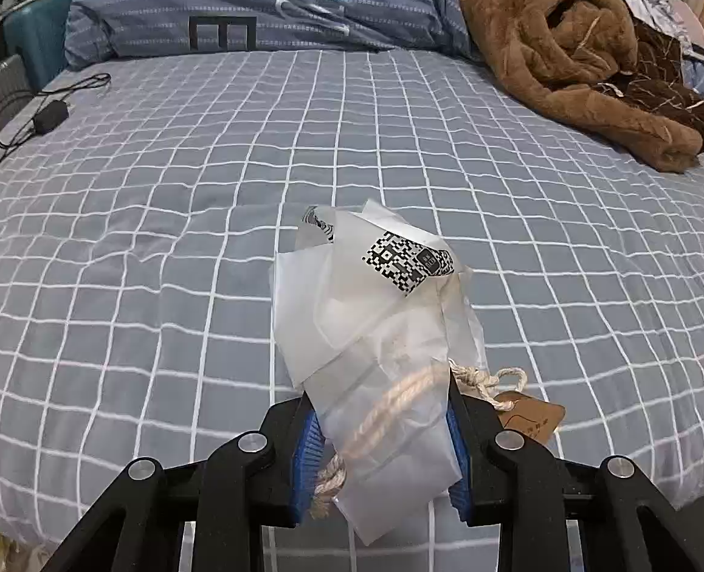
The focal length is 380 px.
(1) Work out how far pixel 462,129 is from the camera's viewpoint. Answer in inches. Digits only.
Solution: 19.1
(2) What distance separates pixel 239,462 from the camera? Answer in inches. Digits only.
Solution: 2.7
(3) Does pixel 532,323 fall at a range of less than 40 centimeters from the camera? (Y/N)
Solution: Y.
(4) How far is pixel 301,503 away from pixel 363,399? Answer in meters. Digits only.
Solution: 0.038
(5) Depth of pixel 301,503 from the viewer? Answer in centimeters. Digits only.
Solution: 6.7
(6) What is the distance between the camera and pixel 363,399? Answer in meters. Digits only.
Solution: 0.099
